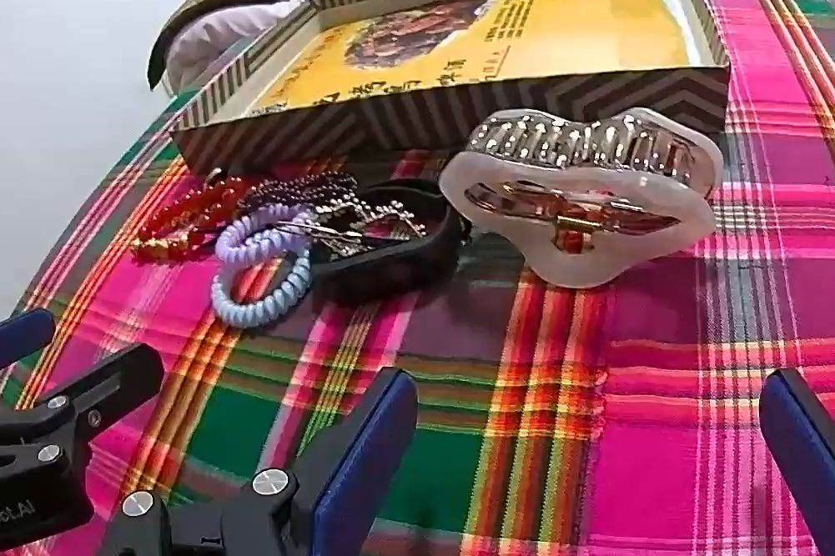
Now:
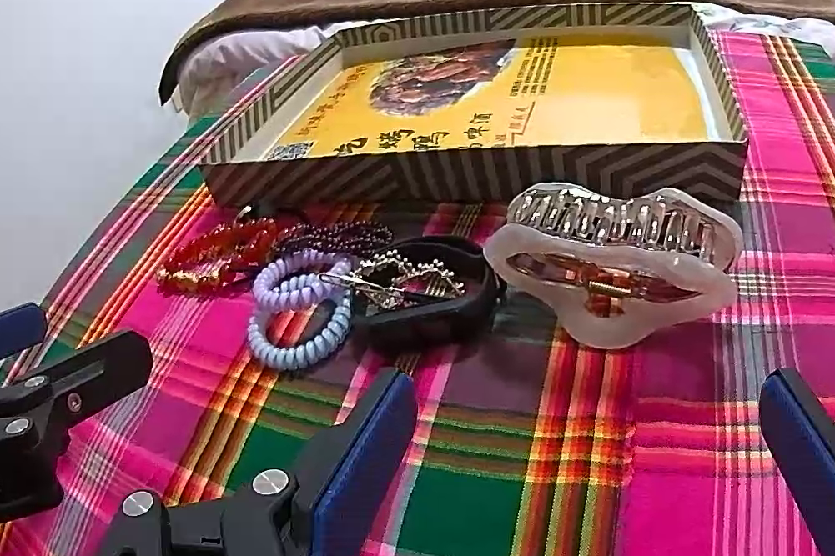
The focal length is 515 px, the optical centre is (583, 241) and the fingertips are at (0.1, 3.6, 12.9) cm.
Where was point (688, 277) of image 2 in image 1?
[659, 200]
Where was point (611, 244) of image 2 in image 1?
[574, 168]
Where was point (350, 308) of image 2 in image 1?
[310, 257]
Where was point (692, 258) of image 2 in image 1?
[663, 179]
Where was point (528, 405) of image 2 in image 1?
[491, 352]
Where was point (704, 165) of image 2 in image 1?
[683, 93]
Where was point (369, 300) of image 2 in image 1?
[329, 248]
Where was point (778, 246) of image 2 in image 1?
[768, 177]
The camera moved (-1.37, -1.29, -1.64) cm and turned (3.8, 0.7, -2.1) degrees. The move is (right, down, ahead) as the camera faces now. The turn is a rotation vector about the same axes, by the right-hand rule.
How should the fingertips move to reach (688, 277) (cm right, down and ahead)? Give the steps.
In image 1: (659, 200)
Lens distortion: small
With the camera's turn undone = (659, 200) rotated by (-3.8, -0.7, 2.1) degrees = (653, 237)
Shift in y = 237 − 277 = -40 px
Pixels from centre = 237 − 241 = -4 px
Depth = (focal length × move down − pixels from centre × move ahead) ÷ shift = (515 × (-1.29) − (-4) × (-1.64)) ÷ (-40) = (-664.35 − 6.56) ÷ (-40) = -670.91 ÷ (-40) = 16.8 cm
Right of the camera = (x − centre x) × depth ÷ focal length = (688 − 583) × 16.8 ÷ 515 = 3.4 cm
Down from the camera = (y − centre y) × depth ÷ focal length = (277 − 241) × 16.8 ÷ 515 = 1.2 cm
Offset = (right, down, depth) − fingertips = (3.4, 1.2, 16.8) − (0.1, 3.6, 12.9) = (3.3, -2.4, 3.9) cm
Would the fingertips close on that exact spot? no
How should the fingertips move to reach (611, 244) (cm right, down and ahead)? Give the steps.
In image 1: (574, 168)
Lens distortion: small
With the camera's turn undone = (574, 168) rotated by (-3.8, -0.7, 2.1) degrees = (570, 202)
Shift in y = 202 − 244 = -42 px
Pixels from centre = 202 − 241 = -39 px
Depth = (focal length × move down − pixels from centre × move ahead) ÷ shift = (515 × (-1.29) − (-39) × (-1.64)) ÷ (-42) = (-664.35 − 63.96) ÷ (-42) = -728.31 ÷ (-42) = 17.3 cm
Right of the camera = (x − centre x) × depth ÷ focal length = (611 − 583) × 17.3 ÷ 515 = 0.9 cm
Down from the camera = (y − centre y) × depth ÷ focal length = (244 − 241) × 17.3 ÷ 515 = 0.1 cm
Offset = (right, down, depth) − fingertips = (0.9, 0.1, 17.3) − (0.1, 3.6, 12.9) = (0.8, -3.5, 4.4) cm
Would the fingertips close on that exact spot? no
